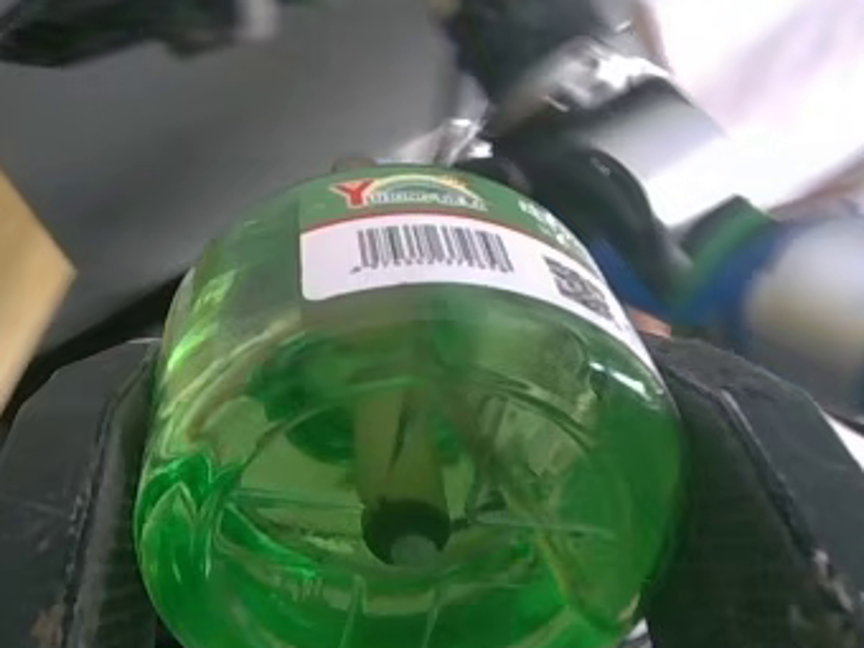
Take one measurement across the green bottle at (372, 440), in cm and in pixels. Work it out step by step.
Physical size ≈ 4.0 cm
Edge pixels: (156, 403), (677, 492)
Size in the image = √((677 − 156)² + (492 − 403)²) = 529 px
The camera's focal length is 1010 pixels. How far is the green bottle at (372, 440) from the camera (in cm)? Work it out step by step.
Depth = focal length × physical size / size in the image = 1010 × 4.0 / 529 = 7.6 cm
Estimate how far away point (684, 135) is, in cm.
34.4
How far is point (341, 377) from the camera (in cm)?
7.4
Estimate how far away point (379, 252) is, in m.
0.08
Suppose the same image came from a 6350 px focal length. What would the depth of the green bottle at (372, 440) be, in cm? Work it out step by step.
Depth = focal length × physical size / size in the image = 6350 × 4.0 / 529 = 48.0 cm
